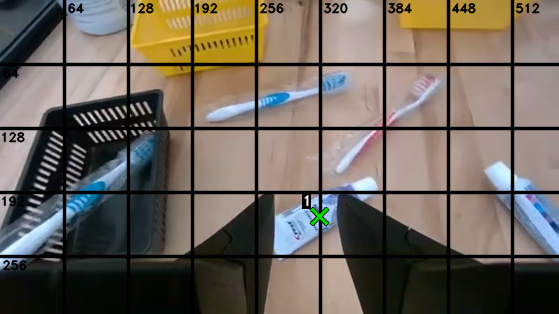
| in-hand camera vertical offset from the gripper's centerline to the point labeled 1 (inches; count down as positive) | +3 |
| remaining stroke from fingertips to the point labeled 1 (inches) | 4 |
